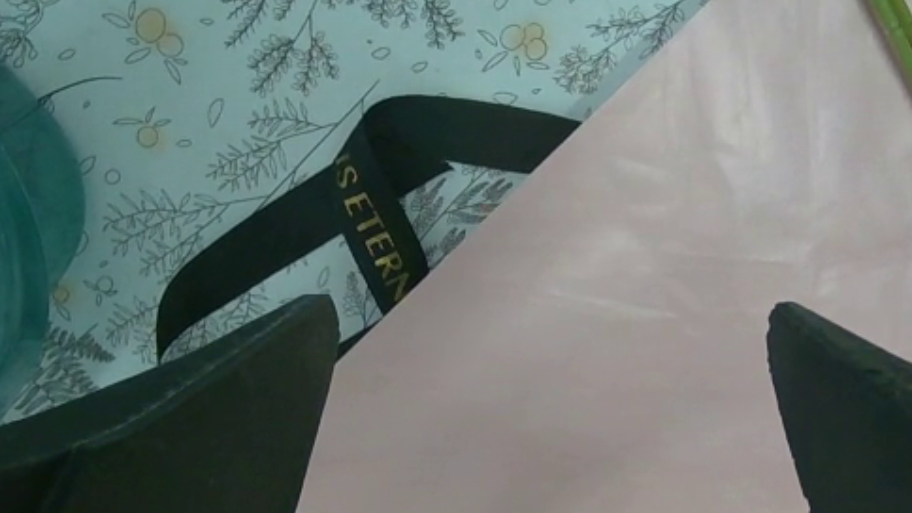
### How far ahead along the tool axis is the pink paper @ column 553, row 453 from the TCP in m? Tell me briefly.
The axial distance from the jaws to the pink paper @ column 553, row 453 is 0.043 m.

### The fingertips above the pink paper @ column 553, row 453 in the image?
Yes.

